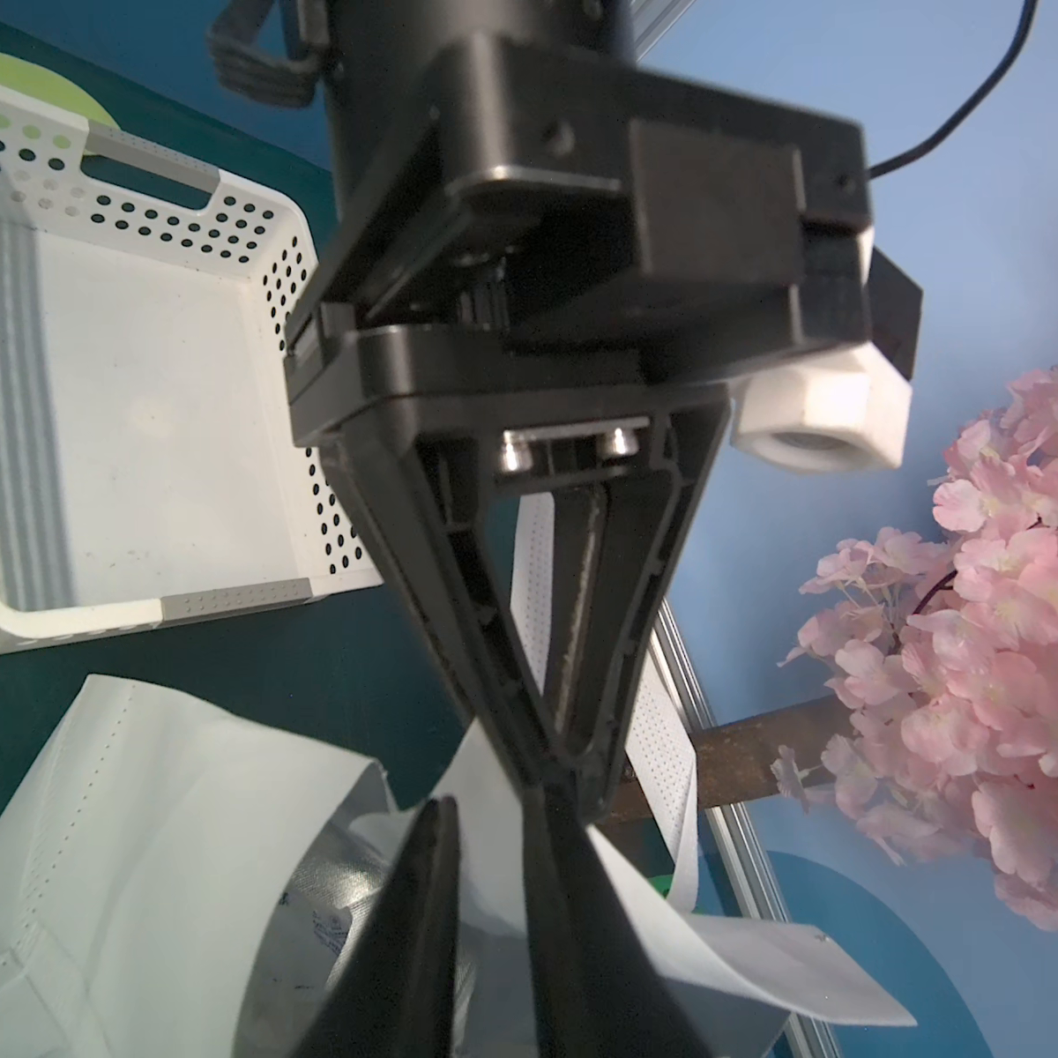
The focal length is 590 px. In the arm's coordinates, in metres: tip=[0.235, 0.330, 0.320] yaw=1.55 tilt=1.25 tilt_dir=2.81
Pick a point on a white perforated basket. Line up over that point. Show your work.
White perforated basket: at (157, 512)
Spot straight below the gripper: (513, 843)
Gap right in the image ≈ -0.026 m
Gap up in the image ≈ 0.214 m
Image right, in the arm's axes = (cos(yaw), sin(yaw)) = (cos(1.55), sin(1.55)) = (0.021, 1.000)
Image up, in the arm's axes = (-sin(yaw), cos(yaw)) = (-1.000, 0.021)
Move = gap right × image right + gap up × image up = -0.026 × (0.021, 1.000) + 0.214 × (-1.000, 0.021) = (-0.215, -0.022) m
New position = tip + move = (0.235, 0.330) + (-0.215, -0.022) = (0.020, 0.308) m
Length of the move = √((-0.215)² + (-0.022)²) = 0.216 m
Lined up already (within 0.02 m)? 0.216 ≥ 0.02, so no
